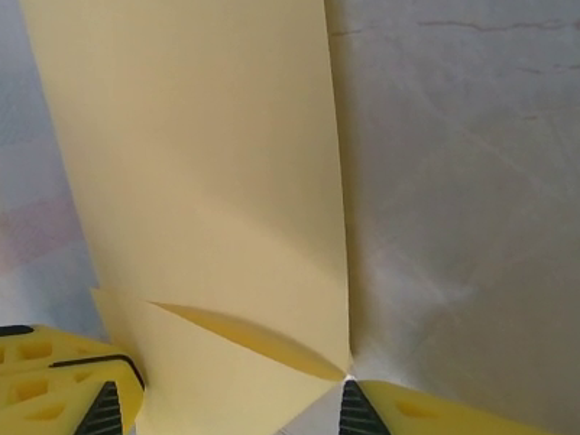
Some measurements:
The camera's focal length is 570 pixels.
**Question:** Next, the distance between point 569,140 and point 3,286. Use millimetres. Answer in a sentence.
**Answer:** In the real scene, point 569,140 and point 3,286 are separated by 242 mm, point to point.

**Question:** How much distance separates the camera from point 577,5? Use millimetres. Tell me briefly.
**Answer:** The camera's distance to point 577,5 comes out to 64 mm.

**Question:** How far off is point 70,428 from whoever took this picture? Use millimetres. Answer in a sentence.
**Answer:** Relative to the camera, point 70,428 sits at a depth of 71 mm.

